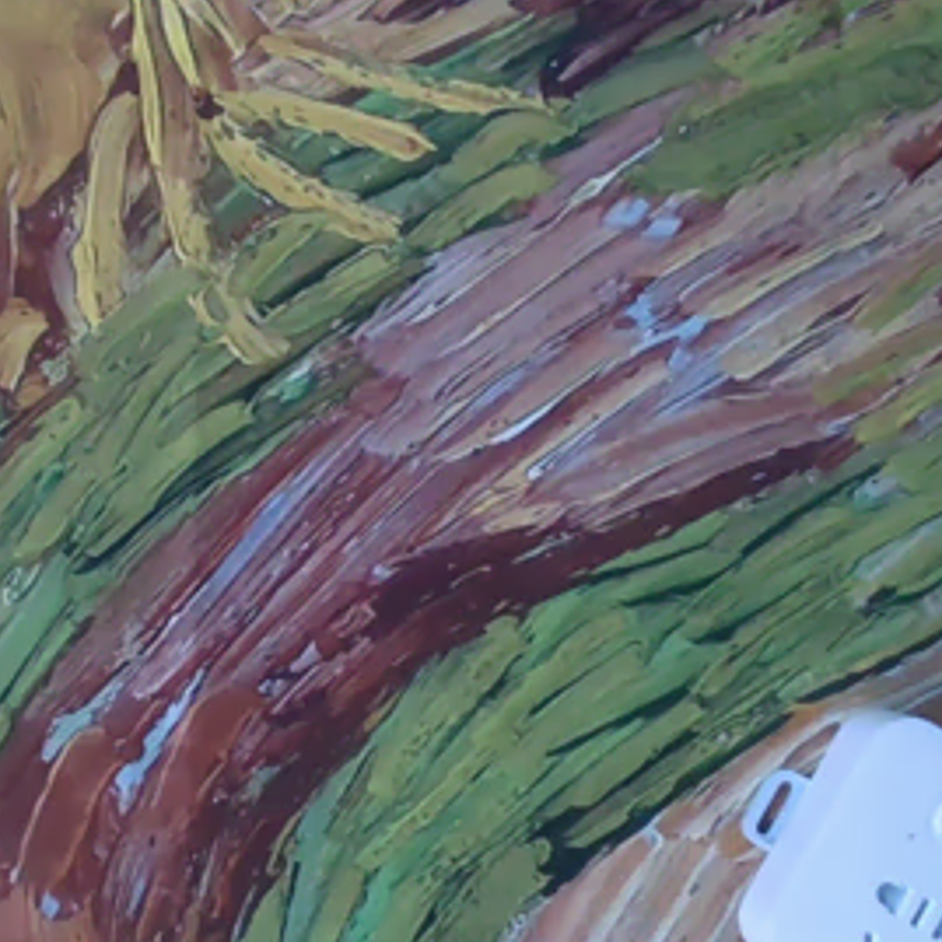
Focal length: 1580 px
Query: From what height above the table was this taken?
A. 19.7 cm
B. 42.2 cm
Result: B
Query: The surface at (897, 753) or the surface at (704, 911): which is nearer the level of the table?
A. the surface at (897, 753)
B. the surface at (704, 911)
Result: B
